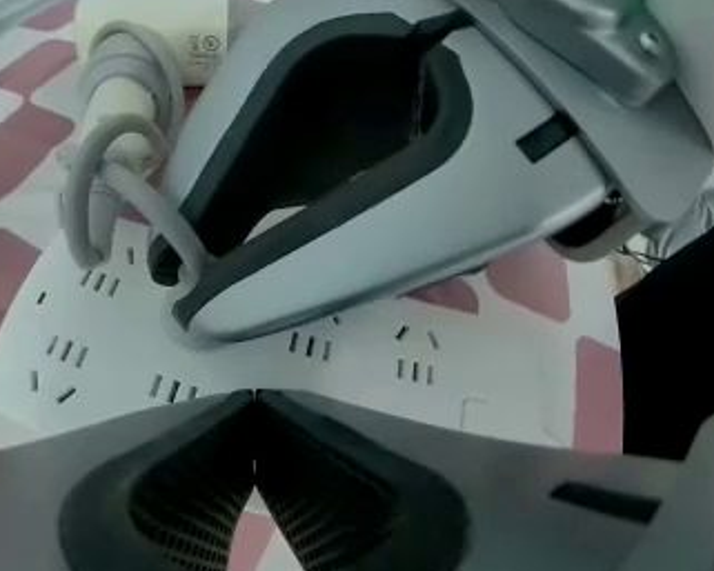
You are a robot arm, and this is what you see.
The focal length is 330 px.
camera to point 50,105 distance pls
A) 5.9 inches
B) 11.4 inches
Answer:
A
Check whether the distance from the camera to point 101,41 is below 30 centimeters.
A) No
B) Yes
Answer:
B
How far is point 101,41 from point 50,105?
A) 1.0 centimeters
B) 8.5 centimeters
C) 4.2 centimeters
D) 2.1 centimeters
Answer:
B
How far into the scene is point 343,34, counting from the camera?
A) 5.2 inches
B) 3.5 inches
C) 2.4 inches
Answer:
B
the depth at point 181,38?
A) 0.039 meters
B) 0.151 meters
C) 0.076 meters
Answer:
B
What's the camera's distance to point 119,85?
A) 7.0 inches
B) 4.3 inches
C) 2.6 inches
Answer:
B
